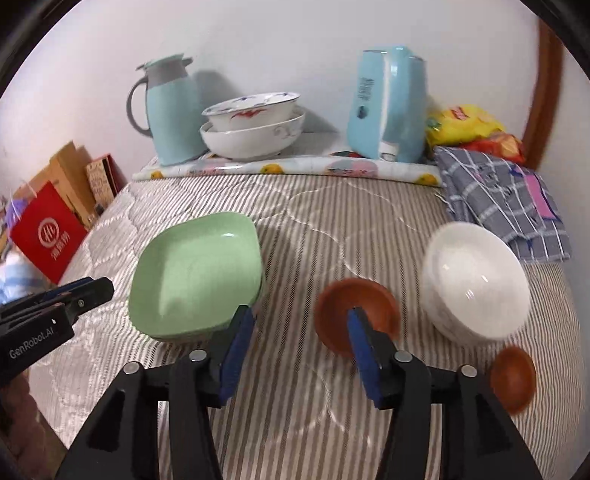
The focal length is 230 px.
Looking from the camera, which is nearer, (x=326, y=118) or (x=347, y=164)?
(x=347, y=164)

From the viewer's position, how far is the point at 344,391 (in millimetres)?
156

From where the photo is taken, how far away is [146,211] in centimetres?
34.4

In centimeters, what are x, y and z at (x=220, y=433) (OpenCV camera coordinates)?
(-6.3, 15.8, 13.5)

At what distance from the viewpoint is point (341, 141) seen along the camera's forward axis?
446 mm

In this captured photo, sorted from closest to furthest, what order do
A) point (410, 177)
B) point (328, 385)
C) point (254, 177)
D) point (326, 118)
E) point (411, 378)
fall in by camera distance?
point (411, 378) → point (328, 385) → point (410, 177) → point (254, 177) → point (326, 118)

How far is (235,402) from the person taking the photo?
0.155m

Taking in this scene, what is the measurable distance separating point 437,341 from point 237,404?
0.616ft

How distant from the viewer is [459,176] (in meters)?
0.252

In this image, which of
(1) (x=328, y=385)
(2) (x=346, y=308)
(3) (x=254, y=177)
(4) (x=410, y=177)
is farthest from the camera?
(3) (x=254, y=177)

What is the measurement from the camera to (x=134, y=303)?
18.1 centimetres

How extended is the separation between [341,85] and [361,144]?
167mm

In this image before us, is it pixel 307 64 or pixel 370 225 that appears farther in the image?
pixel 307 64

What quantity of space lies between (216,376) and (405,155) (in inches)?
15.41

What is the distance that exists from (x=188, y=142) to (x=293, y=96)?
230 millimetres

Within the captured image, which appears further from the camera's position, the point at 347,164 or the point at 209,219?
the point at 347,164

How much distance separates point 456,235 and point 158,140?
20.96 inches

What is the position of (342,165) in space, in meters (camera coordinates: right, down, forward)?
(0.071, -0.114, 0.335)

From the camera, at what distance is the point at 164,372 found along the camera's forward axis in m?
0.066

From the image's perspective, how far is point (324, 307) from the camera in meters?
0.186

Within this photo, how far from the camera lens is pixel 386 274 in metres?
0.229

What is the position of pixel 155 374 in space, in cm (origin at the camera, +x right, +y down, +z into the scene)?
(-5.3, 4.9, 6.4)

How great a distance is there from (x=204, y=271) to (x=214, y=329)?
3.56 inches
